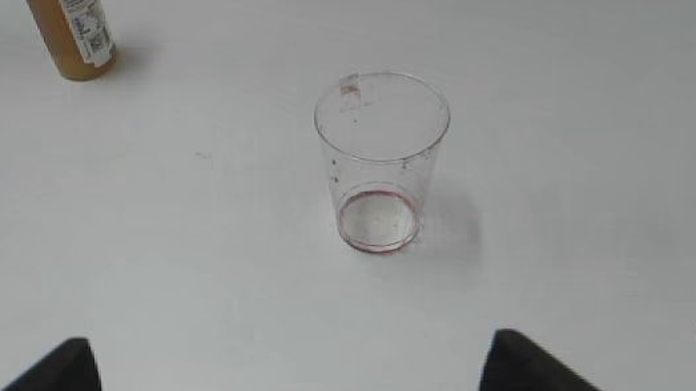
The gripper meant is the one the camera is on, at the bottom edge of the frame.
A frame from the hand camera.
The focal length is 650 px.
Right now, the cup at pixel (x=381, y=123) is 300 mm from the gripper tips.
